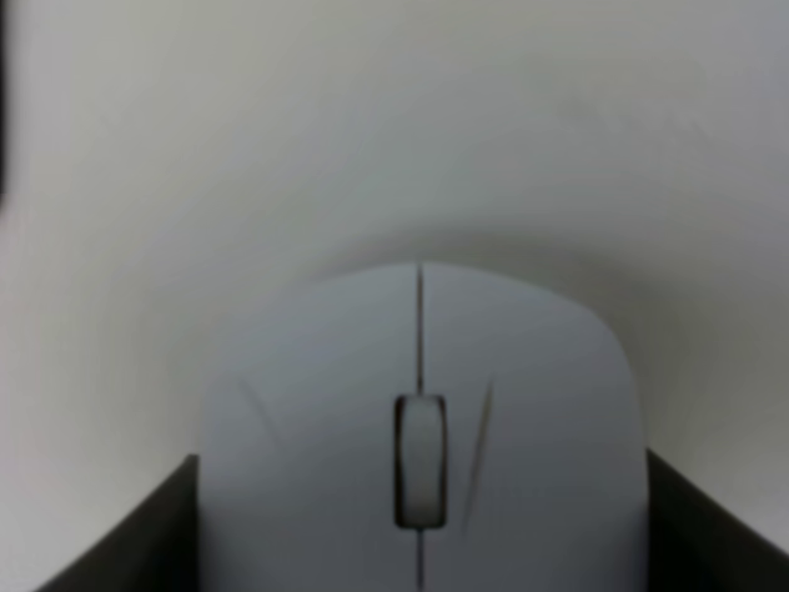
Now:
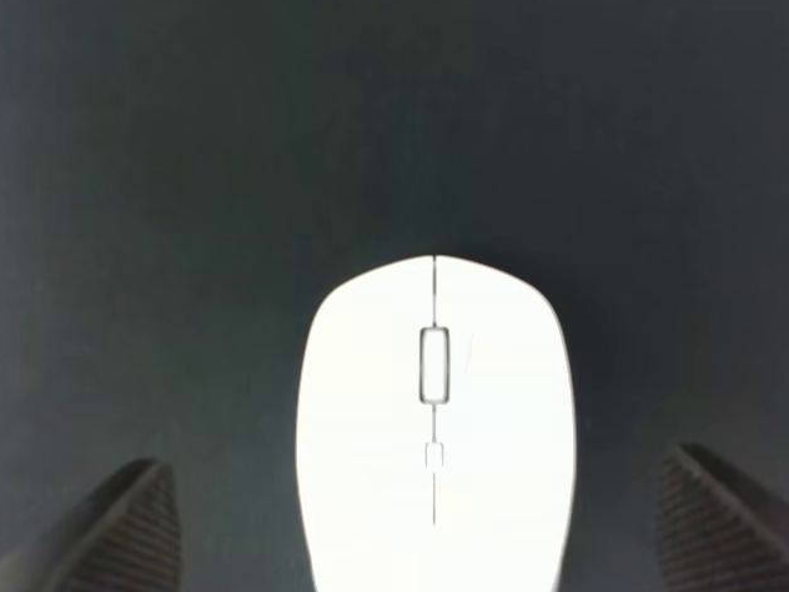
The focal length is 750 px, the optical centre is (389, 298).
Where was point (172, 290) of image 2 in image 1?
out of view
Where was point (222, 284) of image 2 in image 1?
out of view
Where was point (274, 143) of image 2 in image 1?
out of view
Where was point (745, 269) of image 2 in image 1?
out of view
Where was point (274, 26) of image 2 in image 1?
out of view
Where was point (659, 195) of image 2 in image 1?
out of view
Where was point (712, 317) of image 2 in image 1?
out of view
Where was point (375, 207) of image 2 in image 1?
out of view
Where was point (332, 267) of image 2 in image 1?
out of view
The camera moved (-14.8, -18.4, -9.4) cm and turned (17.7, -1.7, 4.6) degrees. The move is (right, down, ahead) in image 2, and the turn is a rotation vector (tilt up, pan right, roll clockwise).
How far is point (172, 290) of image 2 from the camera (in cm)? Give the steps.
Same point in image 1: out of view, so can't triangulate
Depth ~ 17.3 cm
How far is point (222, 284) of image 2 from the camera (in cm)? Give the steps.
Same point in image 1: out of view, so can't triangulate
Depth ~ 17.2 cm
